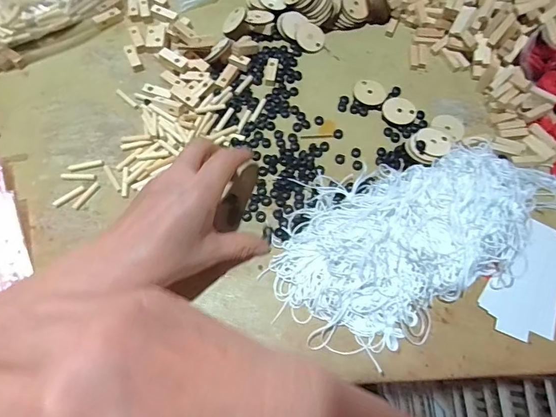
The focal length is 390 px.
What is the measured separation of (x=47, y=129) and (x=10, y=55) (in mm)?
103

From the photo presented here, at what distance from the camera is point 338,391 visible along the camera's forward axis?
170 millimetres

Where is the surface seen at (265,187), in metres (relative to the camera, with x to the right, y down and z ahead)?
(-0.011, -0.020, 0.376)

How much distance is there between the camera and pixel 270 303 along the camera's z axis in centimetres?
33.2

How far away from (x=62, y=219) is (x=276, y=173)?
198 mm

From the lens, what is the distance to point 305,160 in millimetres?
382

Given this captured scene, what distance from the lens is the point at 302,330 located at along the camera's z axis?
32.3 centimetres

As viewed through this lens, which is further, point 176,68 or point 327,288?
point 176,68

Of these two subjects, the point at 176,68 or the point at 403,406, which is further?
the point at 403,406

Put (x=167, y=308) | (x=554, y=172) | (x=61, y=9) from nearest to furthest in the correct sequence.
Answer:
(x=167, y=308) → (x=554, y=172) → (x=61, y=9)

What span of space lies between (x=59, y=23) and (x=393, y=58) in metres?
0.371

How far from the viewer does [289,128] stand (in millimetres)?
404

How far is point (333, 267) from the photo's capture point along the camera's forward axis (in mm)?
322

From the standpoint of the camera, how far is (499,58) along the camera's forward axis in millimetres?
420

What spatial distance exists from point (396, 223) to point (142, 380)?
26.2 cm

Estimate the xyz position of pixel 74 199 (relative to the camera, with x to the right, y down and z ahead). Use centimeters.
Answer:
(-18.5, -0.8, 36.4)

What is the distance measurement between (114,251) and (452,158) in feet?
0.951

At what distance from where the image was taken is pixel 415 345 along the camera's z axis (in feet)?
1.039

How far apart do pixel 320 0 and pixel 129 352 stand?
0.421 meters

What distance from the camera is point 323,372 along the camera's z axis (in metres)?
0.173

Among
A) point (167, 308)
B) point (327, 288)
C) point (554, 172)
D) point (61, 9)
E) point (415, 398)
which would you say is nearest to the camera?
point (167, 308)

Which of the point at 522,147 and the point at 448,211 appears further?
the point at 522,147

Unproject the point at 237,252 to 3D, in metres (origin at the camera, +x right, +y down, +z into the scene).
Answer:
(-0.033, 0.036, 0.325)
